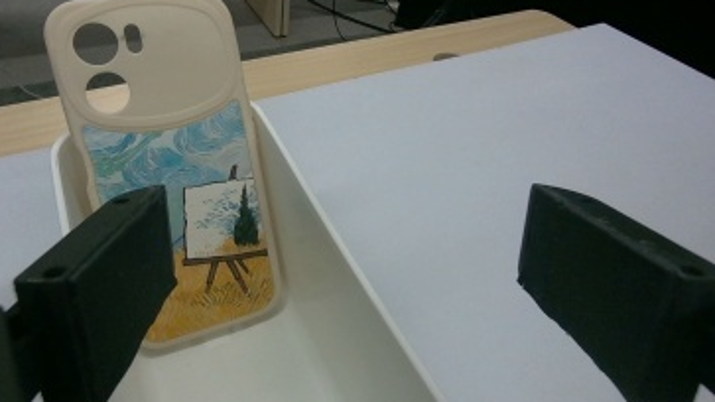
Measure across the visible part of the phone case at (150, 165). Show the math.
True span ≈ 7.9 cm
Edge pixels: (89, 182), (254, 138)
Span in the image = √((254 − 89)² + (182 − 138)²) = 171 px
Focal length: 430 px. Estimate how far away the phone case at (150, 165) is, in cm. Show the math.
Depth = focal length × true span / span in the image = 430 × 7.9 / 171 = 19.9 cm
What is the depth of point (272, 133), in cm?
20.7
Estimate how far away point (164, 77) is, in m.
0.198
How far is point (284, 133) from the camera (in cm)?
35.5
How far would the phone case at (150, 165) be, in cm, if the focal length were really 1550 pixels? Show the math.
Depth = focal length × true span / span in the image = 1550 × 7.9 / 171 = 71.6 cm
